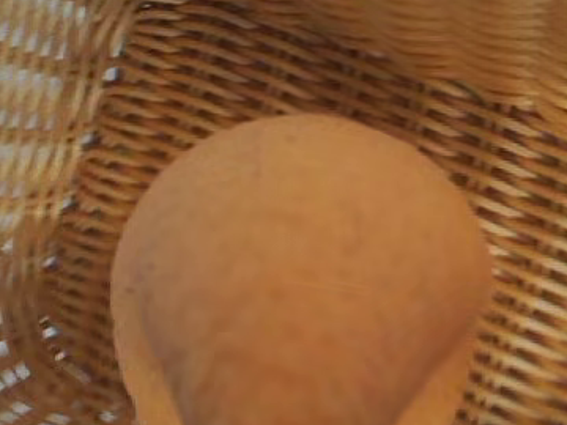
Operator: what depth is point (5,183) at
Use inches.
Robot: 9.4in
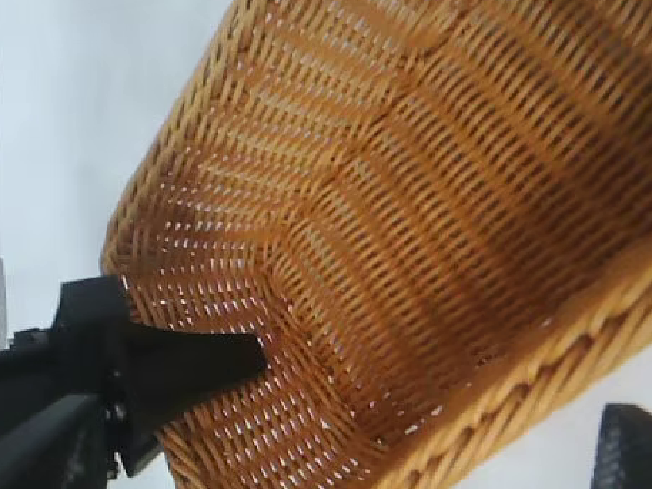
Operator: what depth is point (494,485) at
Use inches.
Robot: 11.8in
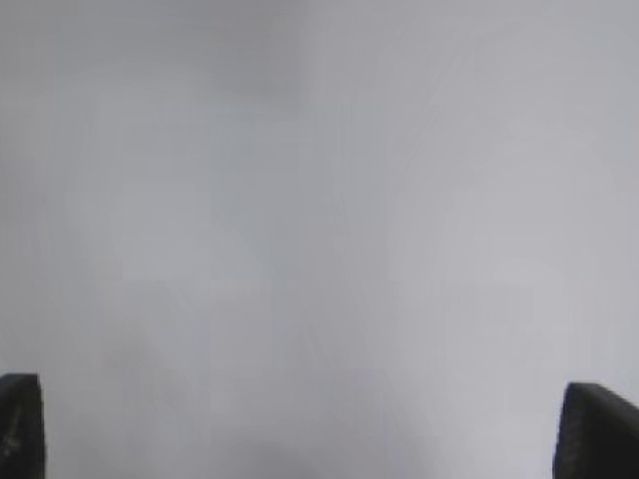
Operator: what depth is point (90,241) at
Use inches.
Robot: 10.5in
